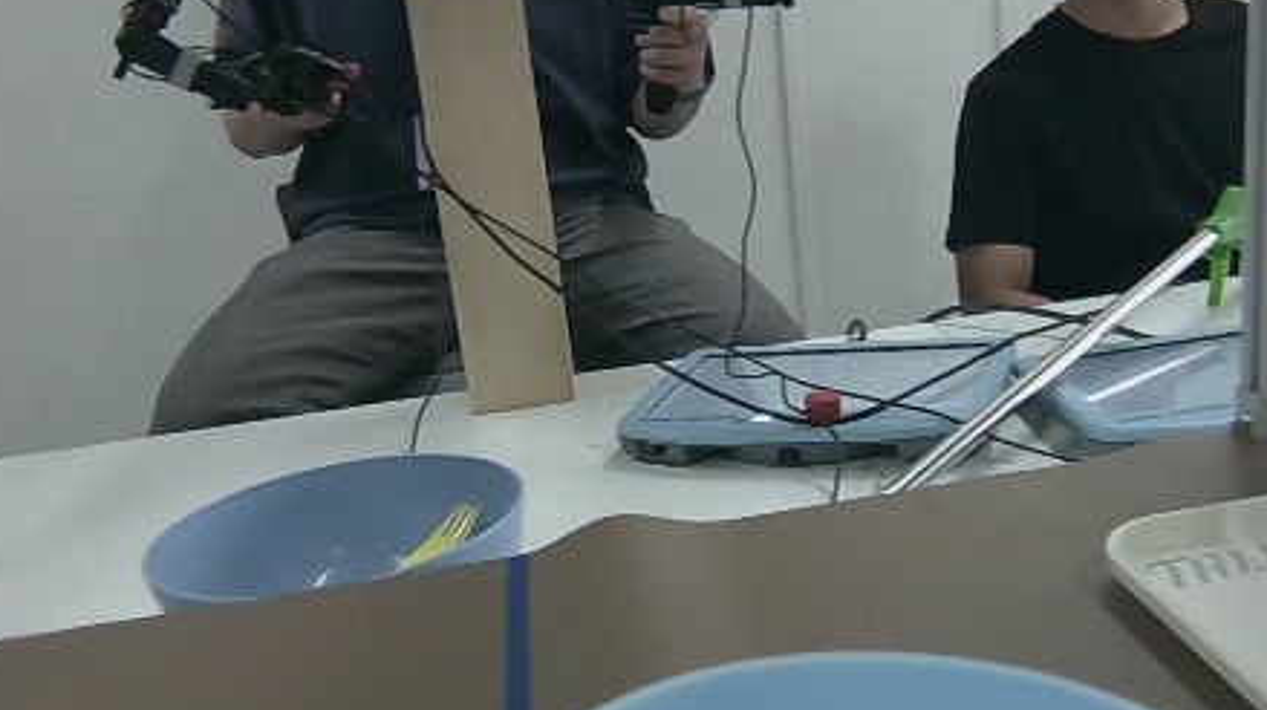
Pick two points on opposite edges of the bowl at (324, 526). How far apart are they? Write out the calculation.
Physical span ≈ 19.3 cm
Edges: (146, 556), (519, 493)
Span in pixels = √((519 − 146)² + (556 − 493)²) = 378 px
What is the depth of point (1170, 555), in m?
0.55
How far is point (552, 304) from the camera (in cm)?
119.6
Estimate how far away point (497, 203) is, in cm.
117.3
